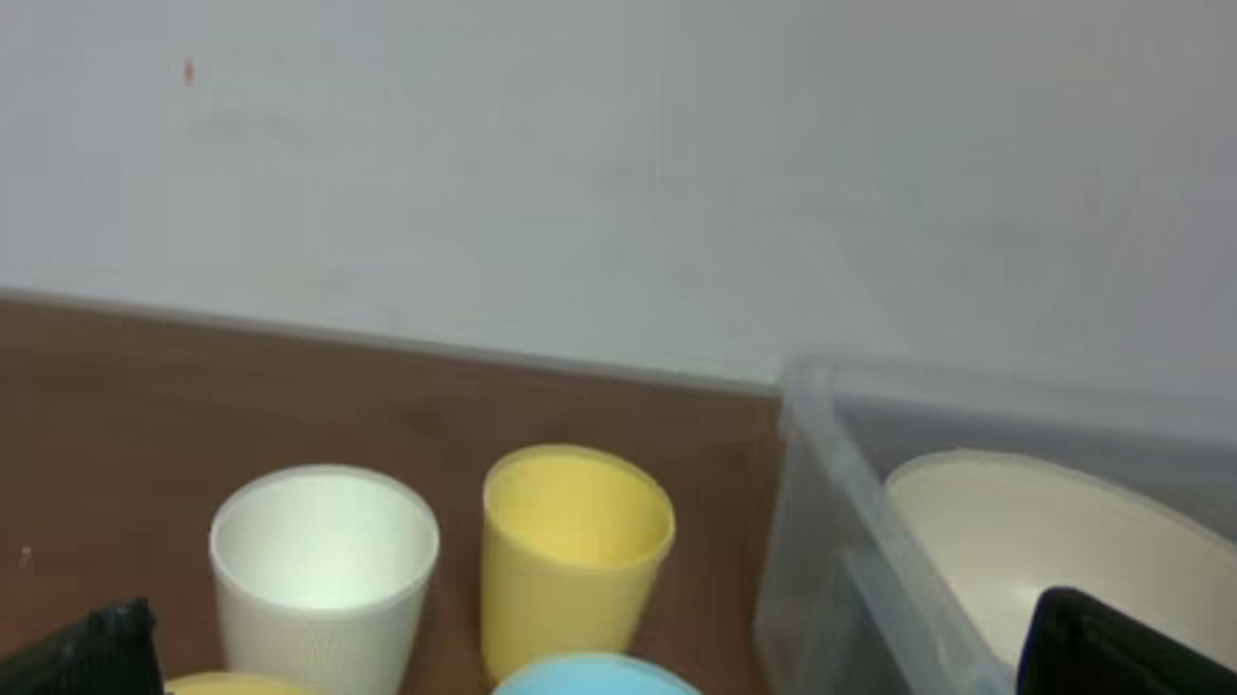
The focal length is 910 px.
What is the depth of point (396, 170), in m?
0.601
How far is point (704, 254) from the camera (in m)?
0.630
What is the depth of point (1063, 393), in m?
0.420
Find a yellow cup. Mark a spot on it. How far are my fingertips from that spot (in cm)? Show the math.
Where the fingertips would meet: pixel (564, 641), depth ≈ 9.5 cm
Yellow cup: pixel (546, 579), depth ≈ 32.6 cm
Forward = object depth − fingertip depth = 32.6 − 9.5 = 23.1 cm
Right of the fingertips ≈ -0.9 cm
Down from the fingertips ≈ 5.9 cm
Total distance = √(forward² + right² + down²) = √(23.1² + (-0.9)² + 5.9²) = 23.9 cm
